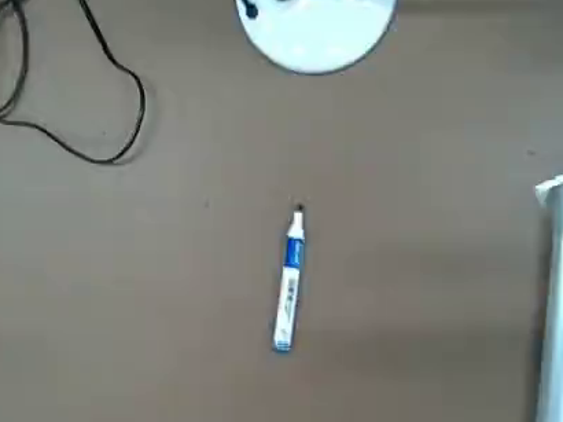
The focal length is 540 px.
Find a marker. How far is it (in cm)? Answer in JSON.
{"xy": [289, 290], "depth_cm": 49.2}
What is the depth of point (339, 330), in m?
0.50
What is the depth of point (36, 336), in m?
0.51
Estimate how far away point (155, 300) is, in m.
0.50
